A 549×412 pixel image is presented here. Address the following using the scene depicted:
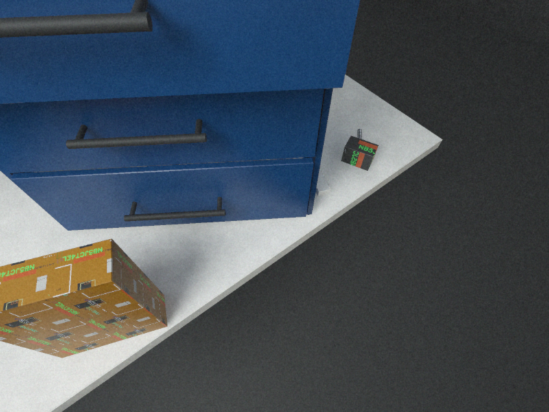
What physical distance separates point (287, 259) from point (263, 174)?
2.780 ft

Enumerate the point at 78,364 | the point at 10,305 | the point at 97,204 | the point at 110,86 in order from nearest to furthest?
the point at 110,86
the point at 10,305
the point at 78,364
the point at 97,204

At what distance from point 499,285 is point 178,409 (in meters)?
1.253

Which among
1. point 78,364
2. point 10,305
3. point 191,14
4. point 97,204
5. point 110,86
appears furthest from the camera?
point 97,204

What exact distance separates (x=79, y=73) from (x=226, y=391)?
1.055 meters

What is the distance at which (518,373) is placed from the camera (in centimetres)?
105.2

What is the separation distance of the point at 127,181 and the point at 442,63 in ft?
7.398

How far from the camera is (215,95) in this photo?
36.7cm

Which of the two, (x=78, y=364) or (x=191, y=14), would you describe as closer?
(x=191, y=14)

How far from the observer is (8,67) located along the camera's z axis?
0.252 meters

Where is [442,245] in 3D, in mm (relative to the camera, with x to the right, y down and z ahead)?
(711, 167, 1322)

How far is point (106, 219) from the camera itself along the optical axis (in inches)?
22.37

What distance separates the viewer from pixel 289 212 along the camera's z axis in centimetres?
58.8

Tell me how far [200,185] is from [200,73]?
25.7 centimetres

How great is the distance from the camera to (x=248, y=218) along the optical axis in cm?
59.7

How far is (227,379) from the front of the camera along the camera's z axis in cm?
105.1

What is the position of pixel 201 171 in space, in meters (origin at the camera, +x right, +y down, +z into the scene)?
(-0.111, -0.053, 0.476)

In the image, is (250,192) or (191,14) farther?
(250,192)

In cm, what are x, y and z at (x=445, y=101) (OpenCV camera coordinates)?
(101.0, -61.7, 184.7)

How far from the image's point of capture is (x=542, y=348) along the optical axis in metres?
1.096

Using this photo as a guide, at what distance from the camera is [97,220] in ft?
1.864

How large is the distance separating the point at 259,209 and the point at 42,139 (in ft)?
1.094

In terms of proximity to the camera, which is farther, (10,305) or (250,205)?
(250,205)
